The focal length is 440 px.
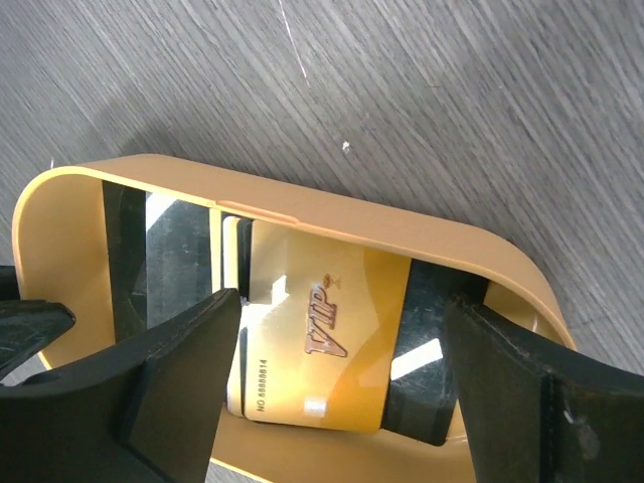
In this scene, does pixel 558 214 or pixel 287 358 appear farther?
pixel 287 358

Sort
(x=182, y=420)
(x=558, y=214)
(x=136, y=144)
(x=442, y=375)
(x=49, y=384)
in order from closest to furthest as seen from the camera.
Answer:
(x=49, y=384) → (x=182, y=420) → (x=558, y=214) → (x=442, y=375) → (x=136, y=144)

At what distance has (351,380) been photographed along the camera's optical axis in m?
0.163

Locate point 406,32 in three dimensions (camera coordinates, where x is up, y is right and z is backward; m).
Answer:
(0.064, 0.026, -0.132)

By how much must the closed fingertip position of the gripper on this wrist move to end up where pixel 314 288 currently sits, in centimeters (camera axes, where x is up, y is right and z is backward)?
(0.3, -0.9, -0.5)

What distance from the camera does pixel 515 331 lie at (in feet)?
0.327

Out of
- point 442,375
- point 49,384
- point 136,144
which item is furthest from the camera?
point 136,144

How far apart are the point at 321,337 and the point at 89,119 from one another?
0.131 meters

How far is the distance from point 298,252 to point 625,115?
10.7 cm

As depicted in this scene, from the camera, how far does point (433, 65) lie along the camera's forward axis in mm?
132

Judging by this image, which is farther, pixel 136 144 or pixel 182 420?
pixel 136 144

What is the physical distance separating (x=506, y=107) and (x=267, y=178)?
0.081 m

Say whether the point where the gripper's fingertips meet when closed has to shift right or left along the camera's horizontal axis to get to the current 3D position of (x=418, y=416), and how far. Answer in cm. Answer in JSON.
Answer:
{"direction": "right", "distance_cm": 3.1}

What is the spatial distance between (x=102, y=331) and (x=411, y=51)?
0.551 ft

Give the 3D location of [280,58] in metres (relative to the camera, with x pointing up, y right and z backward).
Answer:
(0.062, -0.014, -0.149)

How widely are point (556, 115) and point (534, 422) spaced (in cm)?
9.0

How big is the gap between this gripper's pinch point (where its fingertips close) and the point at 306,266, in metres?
0.016

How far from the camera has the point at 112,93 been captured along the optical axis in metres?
0.177

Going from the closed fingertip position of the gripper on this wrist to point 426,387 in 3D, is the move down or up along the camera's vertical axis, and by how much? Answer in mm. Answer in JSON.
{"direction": "down", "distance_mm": 35}

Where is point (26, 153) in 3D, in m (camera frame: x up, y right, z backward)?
(0.040, -0.133, -0.204)

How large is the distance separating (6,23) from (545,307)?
0.227 meters

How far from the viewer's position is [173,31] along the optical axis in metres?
0.160

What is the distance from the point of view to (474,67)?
0.128m

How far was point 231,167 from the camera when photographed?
0.169 metres

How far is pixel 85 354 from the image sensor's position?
189 mm

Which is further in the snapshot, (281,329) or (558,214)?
(281,329)

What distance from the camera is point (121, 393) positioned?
0.075m
